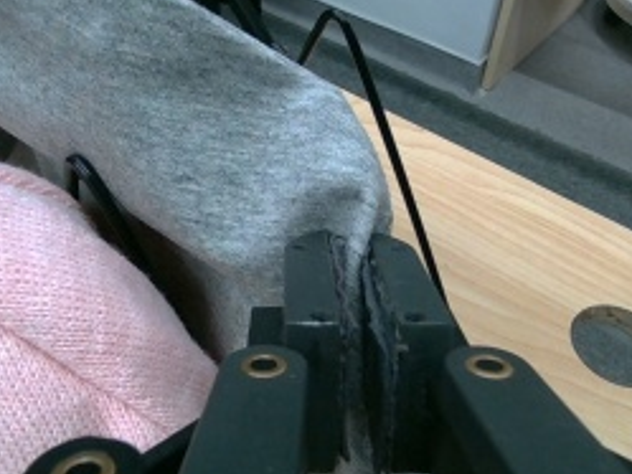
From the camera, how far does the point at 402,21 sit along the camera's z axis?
146.3 centimetres

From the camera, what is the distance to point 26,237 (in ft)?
0.33

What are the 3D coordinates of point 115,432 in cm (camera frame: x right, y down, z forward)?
(-3.7, 3.6, 9.9)

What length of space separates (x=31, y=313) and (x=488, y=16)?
54.74 inches

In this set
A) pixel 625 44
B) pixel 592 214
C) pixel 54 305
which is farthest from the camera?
pixel 625 44

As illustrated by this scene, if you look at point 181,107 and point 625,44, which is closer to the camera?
point 181,107

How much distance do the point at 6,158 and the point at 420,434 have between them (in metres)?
0.17

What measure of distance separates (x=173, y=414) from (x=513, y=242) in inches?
11.08

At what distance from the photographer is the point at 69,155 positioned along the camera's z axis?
14.2 centimetres

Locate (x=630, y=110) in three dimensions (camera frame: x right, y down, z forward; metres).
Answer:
(0.771, -0.311, 1.374)

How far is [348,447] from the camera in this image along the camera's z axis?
0.09 metres

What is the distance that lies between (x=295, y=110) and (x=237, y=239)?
3.1 centimetres

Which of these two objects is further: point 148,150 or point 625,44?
point 625,44

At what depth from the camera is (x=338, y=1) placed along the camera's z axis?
1.56 meters

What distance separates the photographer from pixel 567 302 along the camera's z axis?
31.1cm

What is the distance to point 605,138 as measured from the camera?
4.279 ft

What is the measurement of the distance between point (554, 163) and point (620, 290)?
102.0cm

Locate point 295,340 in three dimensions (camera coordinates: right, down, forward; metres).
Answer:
(-0.003, 0.015, 0.078)

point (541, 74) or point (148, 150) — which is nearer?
point (148, 150)

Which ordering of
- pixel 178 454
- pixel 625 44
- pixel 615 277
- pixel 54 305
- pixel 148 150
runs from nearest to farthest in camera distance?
pixel 178 454, pixel 54 305, pixel 148 150, pixel 615 277, pixel 625 44

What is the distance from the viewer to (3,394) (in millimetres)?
93

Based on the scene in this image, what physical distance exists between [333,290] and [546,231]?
0.965 ft

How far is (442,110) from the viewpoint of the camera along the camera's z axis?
138.2cm
